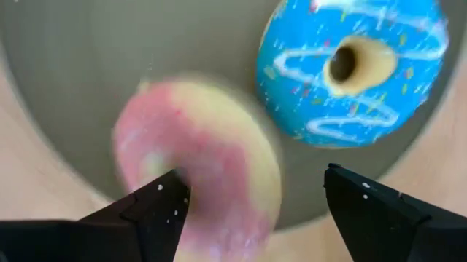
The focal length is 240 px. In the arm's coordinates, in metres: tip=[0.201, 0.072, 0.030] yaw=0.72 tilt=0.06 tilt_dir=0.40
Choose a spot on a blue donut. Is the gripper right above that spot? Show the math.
Blue donut: at (358, 62)
Going straight down, the gripper lands at: (250, 143)
Gap right in the image ≈ 0.047 m
Gap up in the image ≈ 0.048 m
Image right, in the arm's axes = (cos(yaw), sin(yaw)) = (cos(0.72), sin(0.72)) = (0.752, 0.659)
Image up, in the arm's axes = (-sin(yaw), cos(yaw)) = (-0.659, 0.752)
Move = gap right · image right + gap up · image up = 0.047 · (0.752, 0.659) + 0.048 · (-0.659, 0.752) = (0.004, 0.067) m
Goal = tip + move = (0.201, 0.072) + (0.004, 0.067) = (0.205, 0.139) m
Distance to move = √(0.004² + 0.067²) = 0.067 m
Lined up (within 0.02 m)? 0.067 ≥ 0.02, so no
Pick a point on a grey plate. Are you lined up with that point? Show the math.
Grey plate: at (109, 44)
Going straight down, the gripper lands at: (250, 143)
Gap right in the image ≈ -0.069 m
Gap up in the image ≈ 0.055 m
Image right, in the arm's axes = (cos(yaw), sin(yaw)) = (cos(0.72), sin(0.72)) = (0.752, 0.659)
Image up, in the arm's axes = (-sin(yaw), cos(yaw)) = (-0.659, 0.752)
Move = gap right · image right + gap up · image up = -0.069 · (0.752, 0.659) + 0.055 · (-0.659, 0.752) = (-0.088, -0.004) m
Goal = tip + move = (0.201, 0.072) + (-0.088, -0.004) = (0.113, 0.068) m
Distance to move = √((-0.088)² + (-0.004)²) = 0.088 m
Lined up (within 0.02 m)? 0.088 ≥ 0.02, so no
